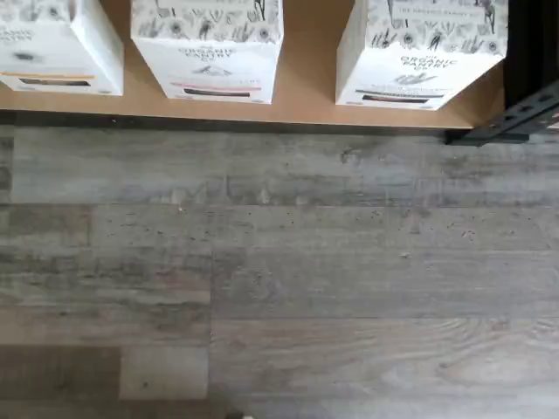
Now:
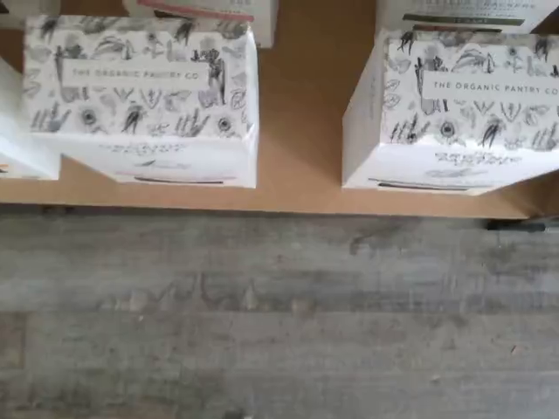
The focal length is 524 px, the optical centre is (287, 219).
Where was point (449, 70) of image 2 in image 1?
[409, 1]
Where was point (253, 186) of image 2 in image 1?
[269, 102]
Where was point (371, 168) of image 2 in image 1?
[358, 75]
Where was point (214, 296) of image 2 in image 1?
[236, 193]
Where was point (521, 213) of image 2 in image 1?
[468, 124]
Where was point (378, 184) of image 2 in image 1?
[362, 97]
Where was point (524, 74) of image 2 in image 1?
[456, 4]
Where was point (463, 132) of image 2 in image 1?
[418, 40]
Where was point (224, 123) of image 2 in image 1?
[264, 33]
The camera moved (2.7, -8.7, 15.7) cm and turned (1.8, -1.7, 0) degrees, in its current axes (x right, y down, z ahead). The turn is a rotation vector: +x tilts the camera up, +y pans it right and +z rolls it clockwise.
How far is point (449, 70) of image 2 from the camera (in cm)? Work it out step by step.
Same point in image 1: (409, 1)
Lens distortion: small
With the camera's turn undone = (409, 1) rotated by (-1.8, 1.7, 0) degrees = (424, 19)
Parallax in y = 19 - 70 = -51 px
Pixels from centre = 19 - 219 = -200 px
Depth = (focal length · move down - pixels from centre · move ahead) / parallax = (524 · (-8.7) - (-200) · 15.7) / (-51) = (-4558.8 - (-3140)) / (-51) = -1418.8 / (-51) = 27.8 cm
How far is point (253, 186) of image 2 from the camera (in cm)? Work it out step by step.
Same point in image 1: (269, 102)
Lens distortion: small
With the camera's turn undone = (269, 102) rotated by (-1.8, 1.7, 0) degrees = (285, 119)
Parallax in y = 119 - 186 = -67 px
Pixels from centre = 119 - 219 = -100 px
Depth = (focal length · move down - pixels from centre · move ahead) / parallax = (524 · (-8.7) - (-100) · 15.7) / (-67) = (-4558.8 - (-1570)) / (-67) = -2988.8 / (-67) = 44.6 cm
